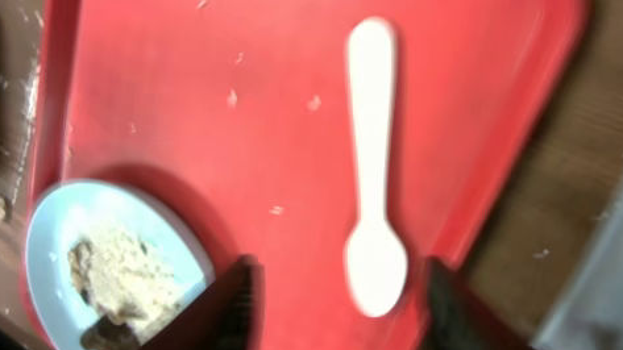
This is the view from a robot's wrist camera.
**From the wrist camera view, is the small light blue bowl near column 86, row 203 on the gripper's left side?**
Yes

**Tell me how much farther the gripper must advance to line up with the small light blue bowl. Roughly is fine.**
~19 cm

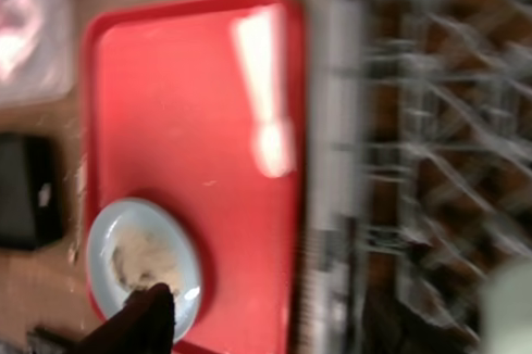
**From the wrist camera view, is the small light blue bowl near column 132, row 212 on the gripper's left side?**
Yes

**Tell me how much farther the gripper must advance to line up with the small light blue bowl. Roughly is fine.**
~31 cm

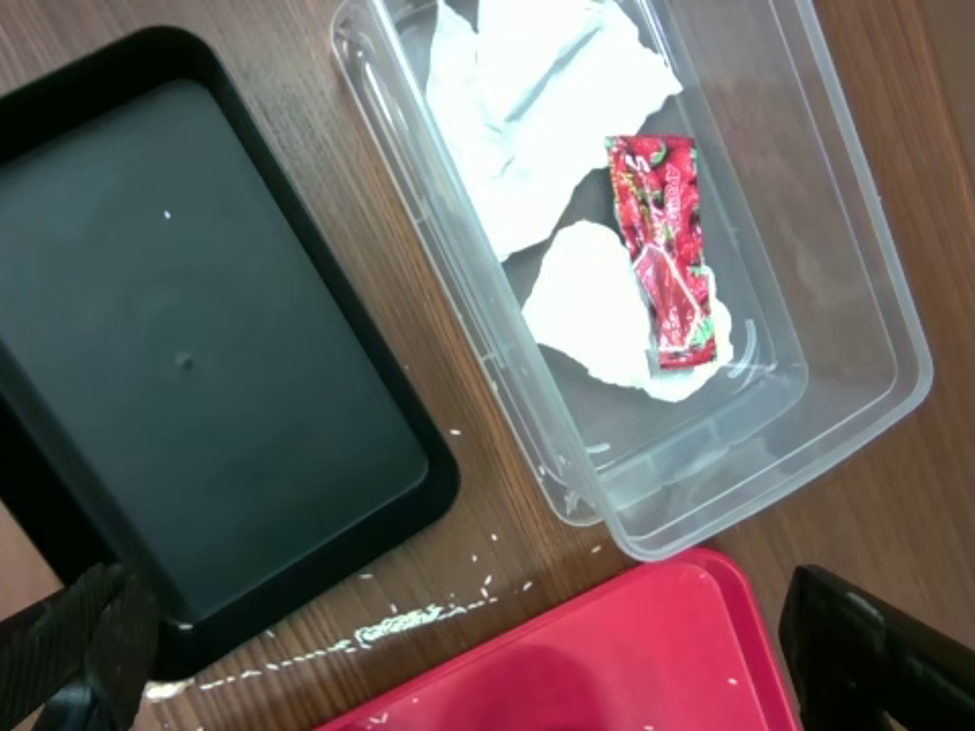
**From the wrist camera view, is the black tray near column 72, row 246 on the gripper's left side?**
Yes

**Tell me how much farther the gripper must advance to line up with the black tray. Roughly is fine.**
~25 cm

